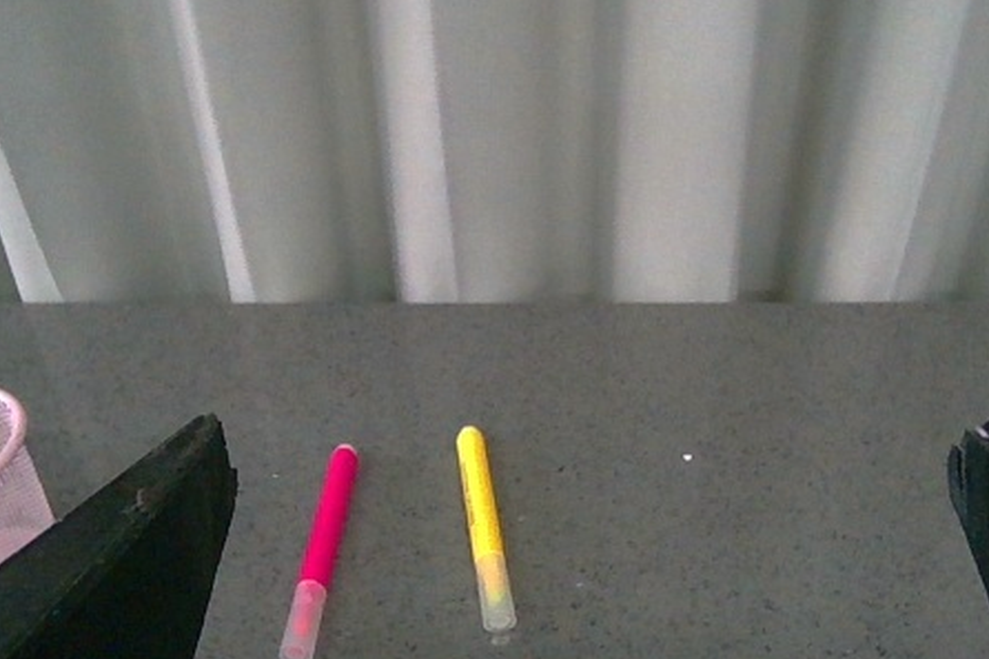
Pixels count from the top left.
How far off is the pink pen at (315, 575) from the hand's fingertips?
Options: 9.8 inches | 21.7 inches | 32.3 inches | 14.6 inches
14.6 inches
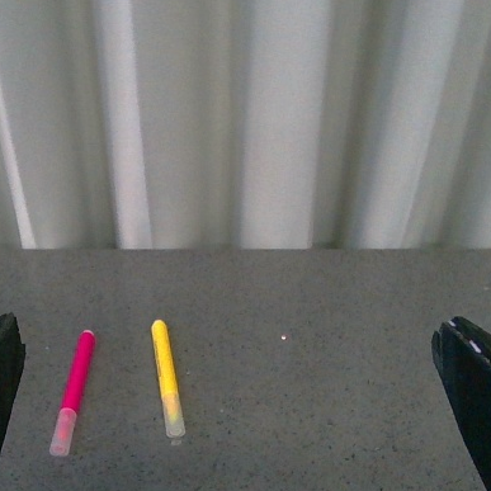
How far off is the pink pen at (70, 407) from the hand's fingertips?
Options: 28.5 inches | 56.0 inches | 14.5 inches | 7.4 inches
14.5 inches
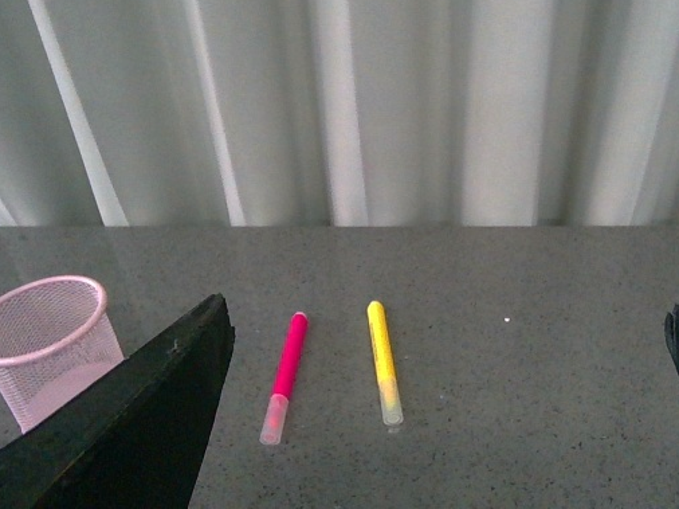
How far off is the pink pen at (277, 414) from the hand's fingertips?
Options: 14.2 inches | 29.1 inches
14.2 inches
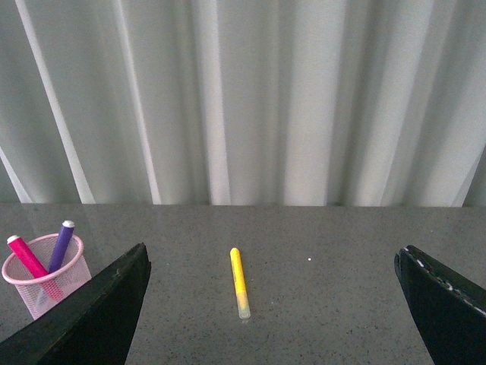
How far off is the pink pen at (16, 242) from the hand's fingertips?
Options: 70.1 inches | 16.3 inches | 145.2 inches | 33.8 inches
16.3 inches
